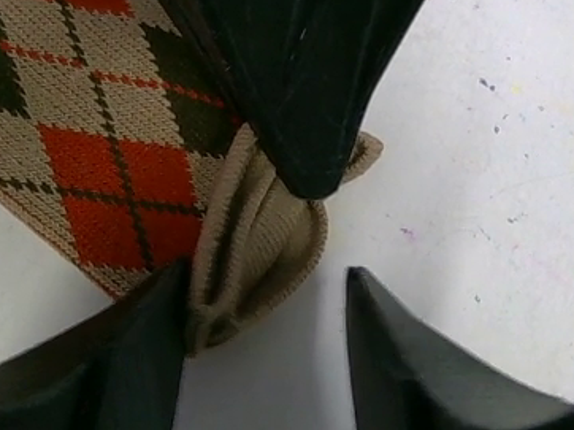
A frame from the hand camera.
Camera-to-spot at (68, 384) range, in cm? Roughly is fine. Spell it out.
eight centimetres
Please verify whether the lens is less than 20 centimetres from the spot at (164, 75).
yes
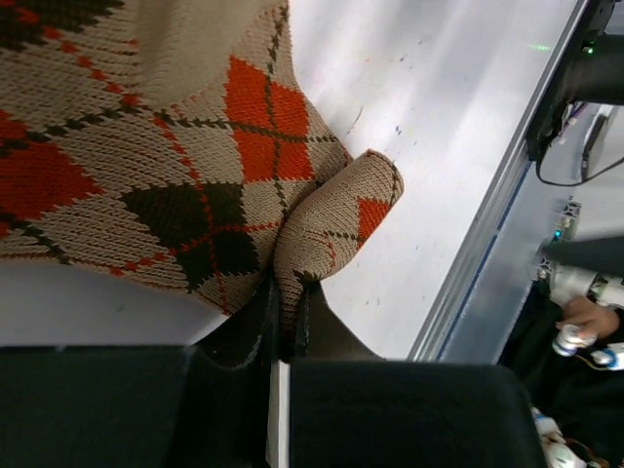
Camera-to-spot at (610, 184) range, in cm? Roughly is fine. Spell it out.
seventy centimetres
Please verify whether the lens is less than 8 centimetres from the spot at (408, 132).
no
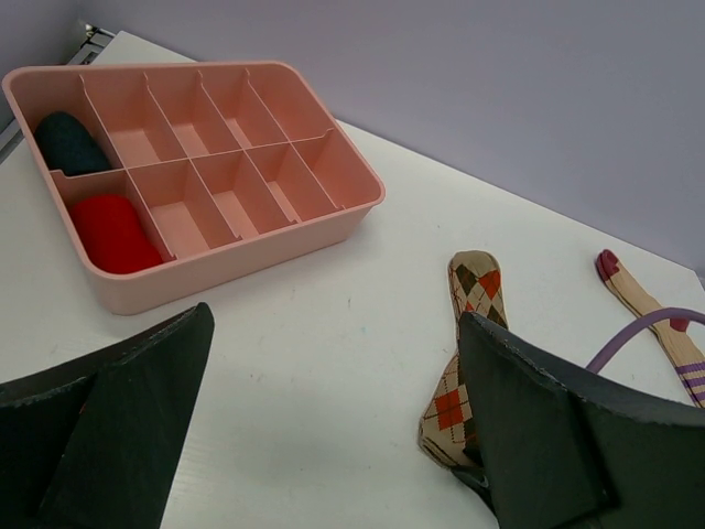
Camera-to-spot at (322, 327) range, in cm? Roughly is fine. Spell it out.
forty-five centimetres
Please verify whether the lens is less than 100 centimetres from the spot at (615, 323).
yes
